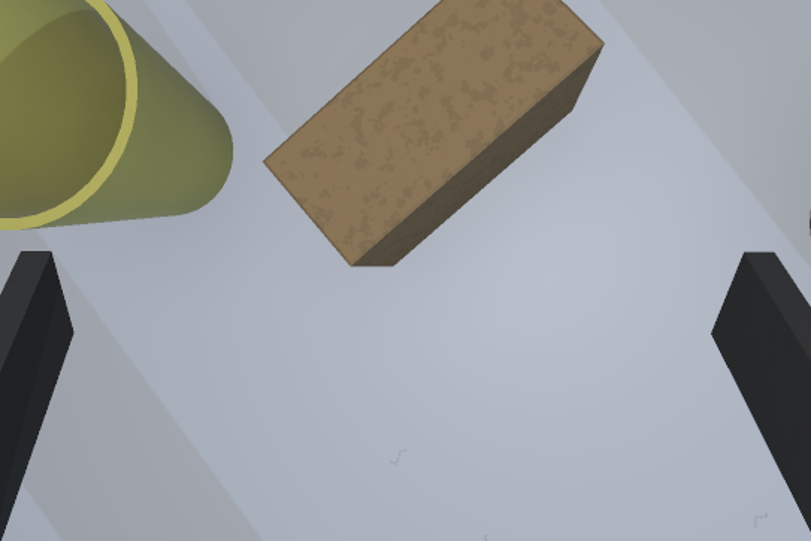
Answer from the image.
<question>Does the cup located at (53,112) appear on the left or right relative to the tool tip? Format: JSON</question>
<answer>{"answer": "left"}</answer>
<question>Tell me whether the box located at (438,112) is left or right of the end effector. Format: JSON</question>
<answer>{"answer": "right"}</answer>
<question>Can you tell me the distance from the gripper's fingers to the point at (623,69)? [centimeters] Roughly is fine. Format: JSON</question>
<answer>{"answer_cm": 18}</answer>
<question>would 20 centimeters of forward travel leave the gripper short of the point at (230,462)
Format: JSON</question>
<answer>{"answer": false}</answer>
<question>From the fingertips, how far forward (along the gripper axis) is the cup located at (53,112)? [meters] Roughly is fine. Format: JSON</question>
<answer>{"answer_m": 0.13}</answer>
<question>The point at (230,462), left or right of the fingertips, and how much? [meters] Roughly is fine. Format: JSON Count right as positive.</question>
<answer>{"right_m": -0.05}</answer>
